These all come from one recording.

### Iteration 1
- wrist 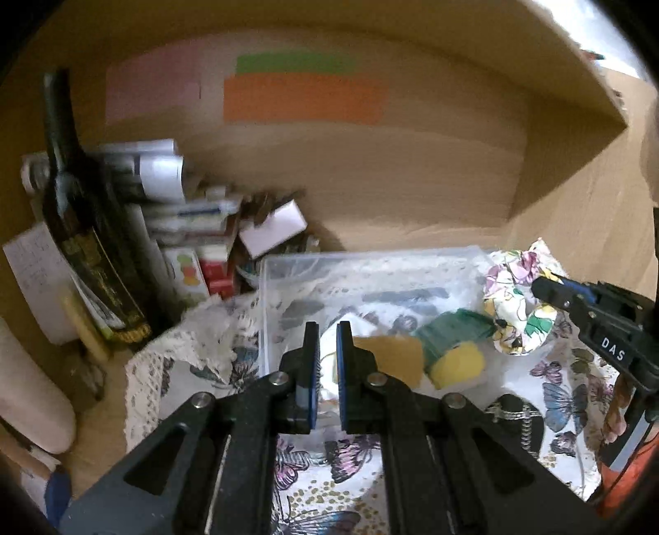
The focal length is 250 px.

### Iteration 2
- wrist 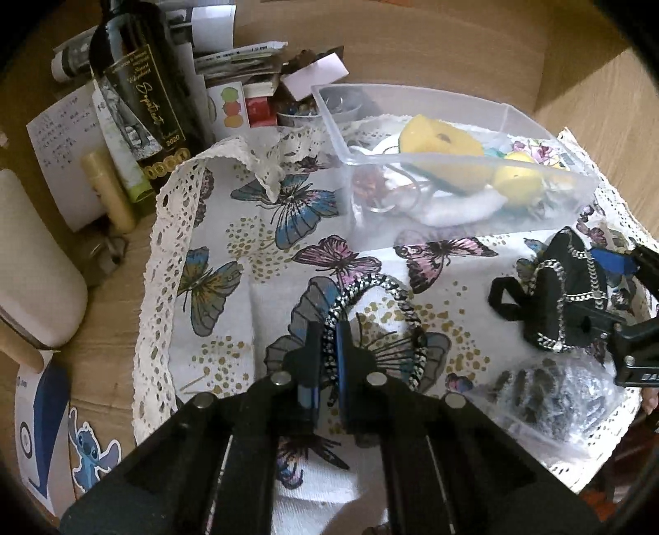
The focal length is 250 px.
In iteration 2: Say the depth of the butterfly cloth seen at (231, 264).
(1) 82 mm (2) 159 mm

(2)

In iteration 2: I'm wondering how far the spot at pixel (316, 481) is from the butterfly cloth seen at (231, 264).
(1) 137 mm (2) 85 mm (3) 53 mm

(1)

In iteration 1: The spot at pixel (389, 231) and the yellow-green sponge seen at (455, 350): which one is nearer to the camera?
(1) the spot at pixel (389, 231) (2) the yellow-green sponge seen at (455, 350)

(2)

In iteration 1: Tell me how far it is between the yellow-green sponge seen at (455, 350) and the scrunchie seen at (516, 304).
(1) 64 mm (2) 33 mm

(1)

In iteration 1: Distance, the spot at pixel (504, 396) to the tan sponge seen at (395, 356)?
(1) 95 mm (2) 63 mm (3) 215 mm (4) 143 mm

(4)

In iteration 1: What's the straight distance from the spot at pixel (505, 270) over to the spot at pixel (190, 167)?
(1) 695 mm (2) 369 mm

(2)

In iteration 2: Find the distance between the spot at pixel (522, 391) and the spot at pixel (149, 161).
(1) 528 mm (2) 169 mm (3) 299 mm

(3)

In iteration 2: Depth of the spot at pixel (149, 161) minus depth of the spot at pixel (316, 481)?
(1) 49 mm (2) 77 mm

(2)

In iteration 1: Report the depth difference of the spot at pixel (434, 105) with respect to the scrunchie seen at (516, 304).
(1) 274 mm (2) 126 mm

(2)

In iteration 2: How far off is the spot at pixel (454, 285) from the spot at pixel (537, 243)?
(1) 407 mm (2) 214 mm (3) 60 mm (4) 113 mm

(4)

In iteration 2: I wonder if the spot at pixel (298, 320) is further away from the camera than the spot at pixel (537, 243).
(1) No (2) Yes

(1)

